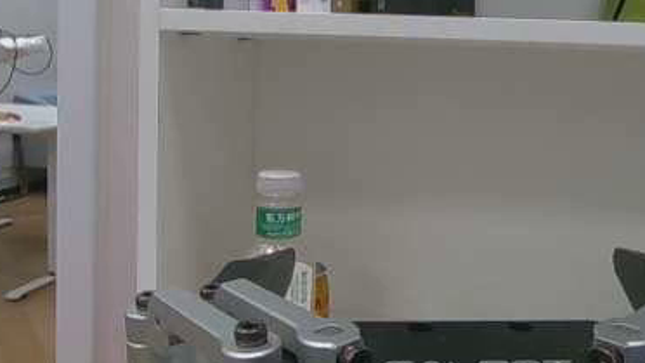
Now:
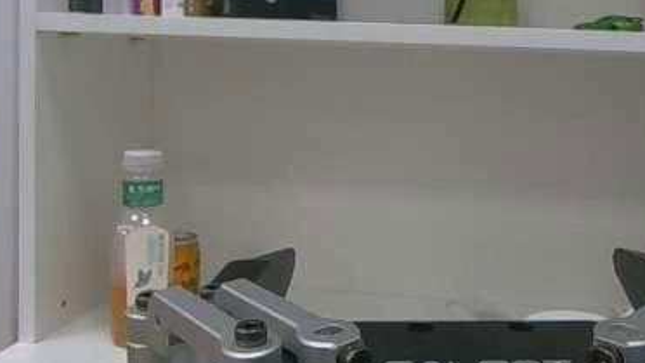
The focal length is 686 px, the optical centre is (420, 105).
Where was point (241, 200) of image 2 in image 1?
[359, 222]
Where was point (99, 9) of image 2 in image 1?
[220, 4]
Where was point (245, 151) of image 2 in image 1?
[363, 167]
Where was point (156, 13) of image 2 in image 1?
[290, 8]
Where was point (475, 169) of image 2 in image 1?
[631, 186]
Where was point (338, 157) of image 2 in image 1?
[472, 173]
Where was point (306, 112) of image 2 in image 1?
[434, 122]
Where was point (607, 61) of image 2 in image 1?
out of view
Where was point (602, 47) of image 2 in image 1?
out of view
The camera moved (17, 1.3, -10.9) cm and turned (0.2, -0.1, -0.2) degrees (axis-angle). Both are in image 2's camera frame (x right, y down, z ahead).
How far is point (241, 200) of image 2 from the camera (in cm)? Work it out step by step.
Match in image 1: (359, 222)
Lens distortion: small
Corrected for the turn = (359, 222) rotated by (-0.2, 0.1, 0.2) degrees = (360, 224)
Parallax in x = 360 - 241 = 119 px
Pixels from centre = 360 - 420 = -60 px
Depth = (focal length × move right - pixels from centre × move ahead) / parallax = (686 × 17 - (-60) × (-10.9)) / 119 = (11662 - 654) / 119 = 11008 / 119 = 92.5 cm
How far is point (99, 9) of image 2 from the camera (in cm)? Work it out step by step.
Match in image 1: (220, 4)
Lens distortion: small
Corrected for the turn = (220, 4) rotated by (-0.2, 0.1, 0.2) degrees = (222, 6)
Parallax in x = 222 - 99 = 123 px
Pixels from centre = 222 - 420 = -198 px
Depth = (focal length × move right - pixels from centre × move ahead) / parallax = (686 × 17 - (-198) × (-10.9)) / 123 = (11662 - 2158.2) / 123 = 9503.8 / 123 = 77.3 cm
